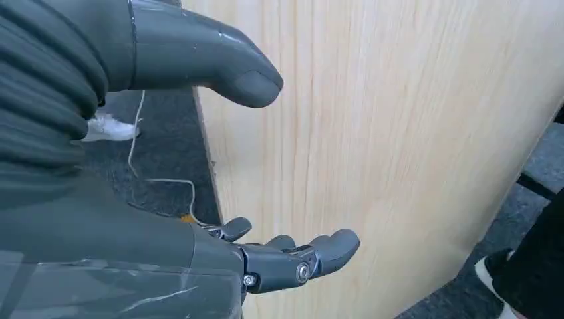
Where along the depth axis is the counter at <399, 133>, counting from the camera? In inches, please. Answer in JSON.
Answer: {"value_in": 11.9}
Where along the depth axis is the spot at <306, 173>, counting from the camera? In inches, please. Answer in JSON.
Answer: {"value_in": 10.5}
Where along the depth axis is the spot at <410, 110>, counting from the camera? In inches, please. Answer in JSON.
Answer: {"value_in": 11.4}
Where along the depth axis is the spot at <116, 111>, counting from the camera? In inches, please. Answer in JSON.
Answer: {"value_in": 44.0}
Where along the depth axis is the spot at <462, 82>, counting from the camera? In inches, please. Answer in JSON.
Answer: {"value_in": 12.1}
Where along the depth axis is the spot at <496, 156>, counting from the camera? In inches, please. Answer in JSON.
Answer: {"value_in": 18.0}
